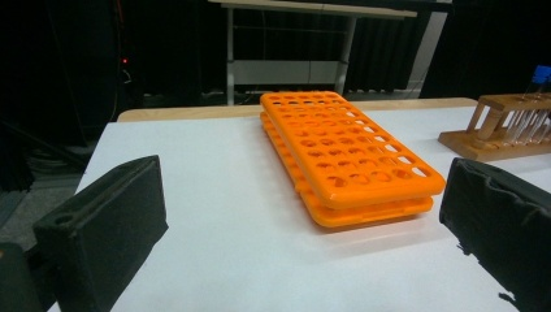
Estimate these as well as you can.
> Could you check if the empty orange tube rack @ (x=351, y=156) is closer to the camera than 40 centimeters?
Yes.
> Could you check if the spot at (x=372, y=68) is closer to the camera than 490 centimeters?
Yes.
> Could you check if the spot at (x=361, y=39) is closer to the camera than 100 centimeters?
No.
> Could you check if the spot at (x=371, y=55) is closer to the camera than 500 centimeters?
Yes.
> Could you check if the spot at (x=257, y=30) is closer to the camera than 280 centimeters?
Yes.
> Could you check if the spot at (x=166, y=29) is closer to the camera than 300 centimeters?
Yes.
